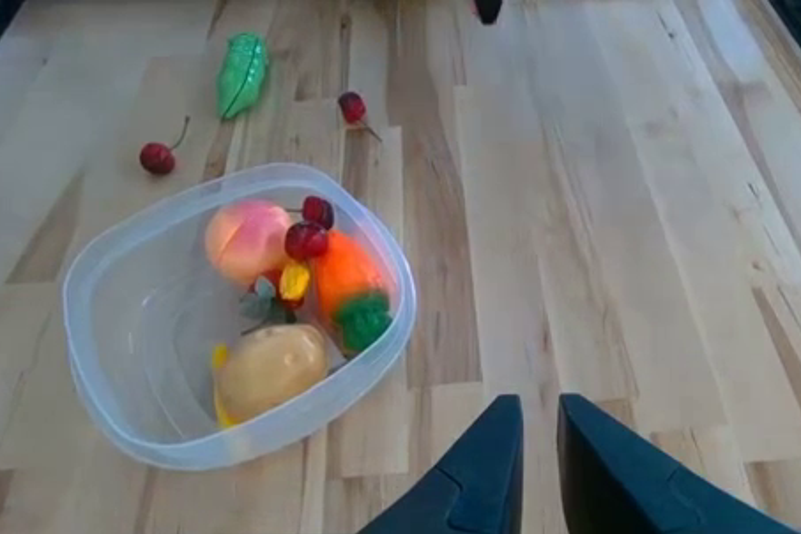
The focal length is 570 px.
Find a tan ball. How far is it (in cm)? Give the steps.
Pixel: (274, 368)
Endpoints: (212, 392), (327, 344)
Size in pixels = √((327 − 212)² + (392 − 344)²) = 125 px
Physical size ≈ 6.0 cm
Depth = focal length × physical size ÷ size in pixels = 570 × 6.0 ÷ 125 = 27.4 cm
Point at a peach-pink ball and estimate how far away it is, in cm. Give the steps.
Pixel: (246, 239)
Endpoints: (239, 281), (254, 201)
Size in pixels = √((254 − 239)² + (281 − 201)²) = 81 px
Physical size ≈ 4.9 cm
Depth = focal length × physical size ÷ size in pixels = 570 × 4.9 ÷ 81 = 34.5 cm
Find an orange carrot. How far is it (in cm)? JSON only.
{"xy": [345, 274], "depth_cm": 32.7}
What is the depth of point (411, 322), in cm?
32.9
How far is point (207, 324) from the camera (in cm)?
34.6
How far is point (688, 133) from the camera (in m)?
0.46
